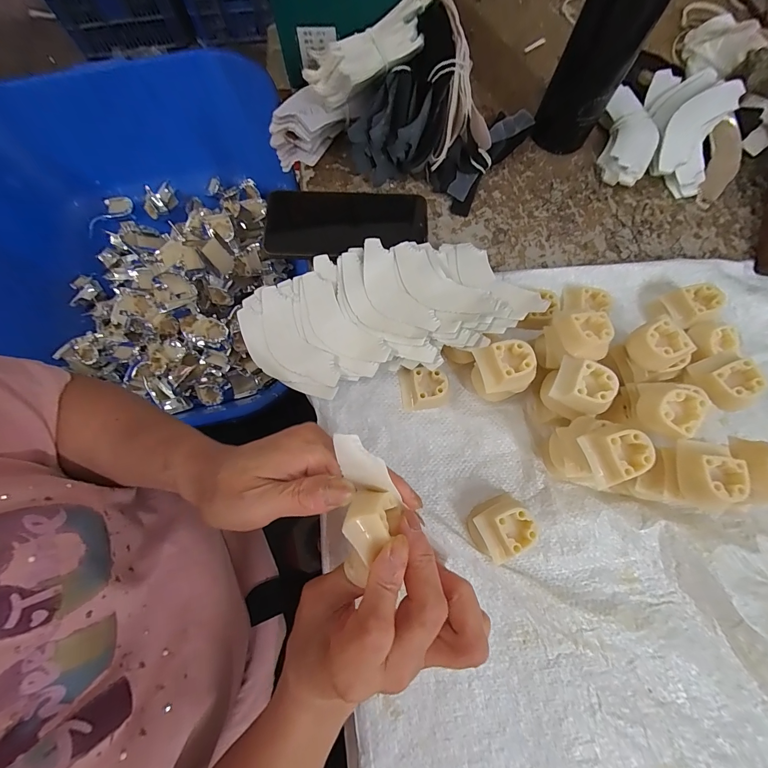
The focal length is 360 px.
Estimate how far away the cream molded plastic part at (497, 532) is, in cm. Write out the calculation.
Edges: (474, 544), (529, 512)
Physical span ≈ 5.0 cm
Span in pixels = √((529 − 474)² + (544 − 512)²) = 64 px
Depth = focal length × physical span ÷ span in pixels = 360 × 5.0 ÷ 64 = 28.1 cm
